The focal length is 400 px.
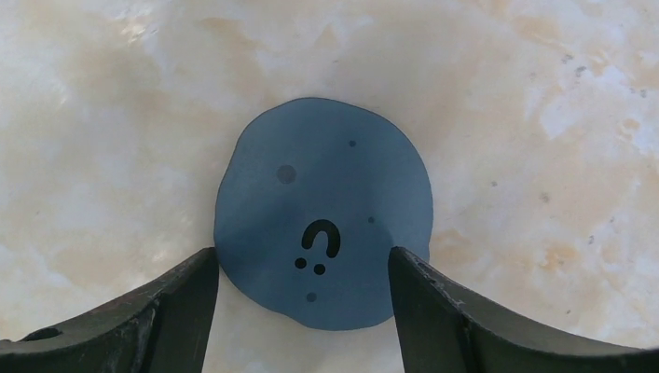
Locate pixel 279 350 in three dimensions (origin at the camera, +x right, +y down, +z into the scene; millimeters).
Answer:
(-20, 64, 155)

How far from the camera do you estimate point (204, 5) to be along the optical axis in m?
0.143

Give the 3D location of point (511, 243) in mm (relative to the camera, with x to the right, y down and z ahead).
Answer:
(72, 23, 161)

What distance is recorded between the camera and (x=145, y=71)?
0.142 m

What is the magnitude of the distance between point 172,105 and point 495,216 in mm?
129

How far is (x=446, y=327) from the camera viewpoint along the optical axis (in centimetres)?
8.7

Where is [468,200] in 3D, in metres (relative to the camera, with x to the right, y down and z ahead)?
(0.054, 0.005, 0.158)

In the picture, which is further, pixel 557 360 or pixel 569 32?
pixel 569 32

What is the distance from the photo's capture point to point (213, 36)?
0.144 m

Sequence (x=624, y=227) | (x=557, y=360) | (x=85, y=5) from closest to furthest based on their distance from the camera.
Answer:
(x=557, y=360) < (x=85, y=5) < (x=624, y=227)

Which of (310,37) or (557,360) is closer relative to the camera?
(557,360)

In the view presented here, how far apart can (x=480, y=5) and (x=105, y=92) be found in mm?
141

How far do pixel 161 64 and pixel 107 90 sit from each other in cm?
2.1

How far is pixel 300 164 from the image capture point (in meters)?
0.148

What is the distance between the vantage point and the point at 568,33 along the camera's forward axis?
0.158 metres

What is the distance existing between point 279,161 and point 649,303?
164 mm

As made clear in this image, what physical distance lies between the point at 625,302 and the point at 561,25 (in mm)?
115

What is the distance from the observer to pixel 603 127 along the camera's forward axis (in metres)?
0.162

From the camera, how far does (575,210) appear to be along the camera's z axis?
163mm

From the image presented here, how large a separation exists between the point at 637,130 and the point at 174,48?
0.180 metres

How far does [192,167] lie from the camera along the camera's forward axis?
5.76 inches

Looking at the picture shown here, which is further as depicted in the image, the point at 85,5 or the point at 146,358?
the point at 85,5

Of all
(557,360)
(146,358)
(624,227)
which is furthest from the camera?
(624,227)
